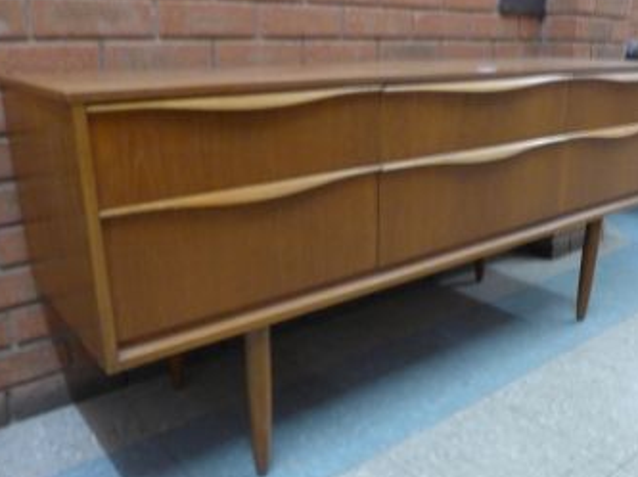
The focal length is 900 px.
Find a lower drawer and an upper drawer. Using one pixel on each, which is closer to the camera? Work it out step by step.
Lower drawer: pixel (508, 192), depth ≈ 179.6 cm
Upper drawer: pixel (227, 142), depth ≈ 133.0 cm
Comparison: 133.0 < 179.6
Answer: upper drawer
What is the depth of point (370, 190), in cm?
153.0
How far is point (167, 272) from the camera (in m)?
1.329
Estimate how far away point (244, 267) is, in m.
1.404
